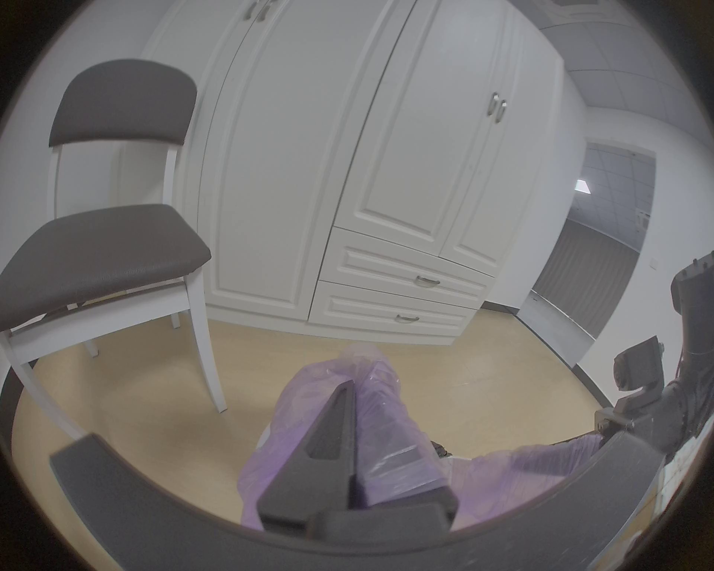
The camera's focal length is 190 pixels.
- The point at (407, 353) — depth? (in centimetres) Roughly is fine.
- I'd say 84 cm.
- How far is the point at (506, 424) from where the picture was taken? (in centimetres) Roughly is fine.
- Approximately 58 cm.
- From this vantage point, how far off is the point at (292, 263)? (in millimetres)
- Looks like 580 mm.
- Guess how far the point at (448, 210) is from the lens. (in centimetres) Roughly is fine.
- That's 59 cm.
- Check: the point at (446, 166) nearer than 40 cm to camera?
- no
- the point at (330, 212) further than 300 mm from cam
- yes
